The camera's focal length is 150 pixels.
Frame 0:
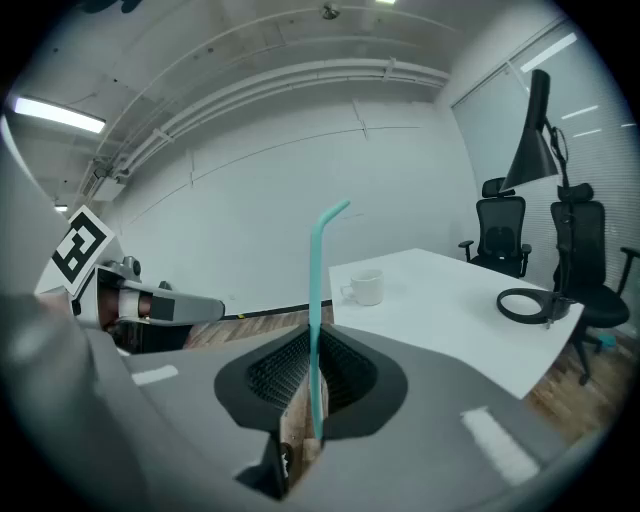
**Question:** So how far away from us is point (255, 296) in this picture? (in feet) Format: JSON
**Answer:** {"answer_ft": 6.0}

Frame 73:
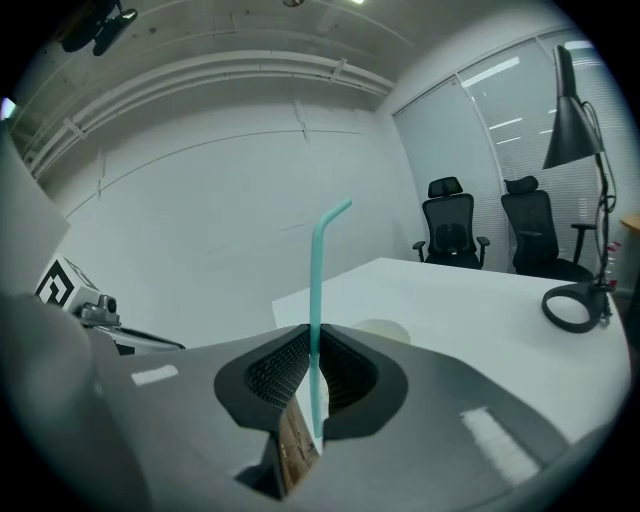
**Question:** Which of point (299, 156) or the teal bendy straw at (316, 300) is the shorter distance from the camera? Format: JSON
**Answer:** {"answer": "teal bendy straw at (316, 300)"}

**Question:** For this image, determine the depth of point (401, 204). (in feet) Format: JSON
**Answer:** {"answer_ft": 6.3}

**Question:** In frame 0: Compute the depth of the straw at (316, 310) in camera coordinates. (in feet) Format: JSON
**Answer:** {"answer_ft": 0.4}

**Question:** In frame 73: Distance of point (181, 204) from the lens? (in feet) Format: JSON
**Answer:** {"answer_ft": 3.4}

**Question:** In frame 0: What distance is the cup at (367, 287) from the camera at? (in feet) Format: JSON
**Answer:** {"answer_ft": 1.3}

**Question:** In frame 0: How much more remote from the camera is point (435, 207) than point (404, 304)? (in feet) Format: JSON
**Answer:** {"answer_ft": 4.0}

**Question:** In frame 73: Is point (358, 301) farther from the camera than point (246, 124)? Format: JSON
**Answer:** {"answer": false}

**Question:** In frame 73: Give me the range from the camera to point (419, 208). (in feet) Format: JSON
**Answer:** {"answer_ft": 5.9}

